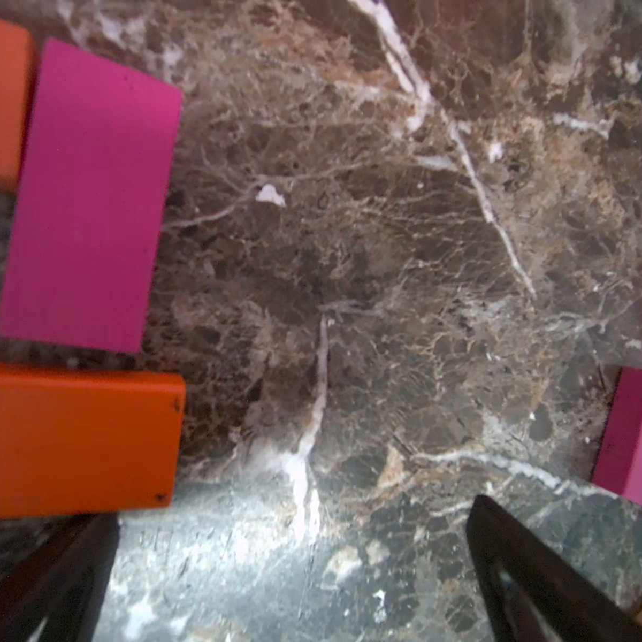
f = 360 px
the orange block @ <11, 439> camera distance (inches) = 3.0
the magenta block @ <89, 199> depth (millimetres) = 79
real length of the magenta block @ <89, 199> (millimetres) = 59
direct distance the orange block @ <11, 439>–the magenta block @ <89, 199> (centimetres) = 5.0
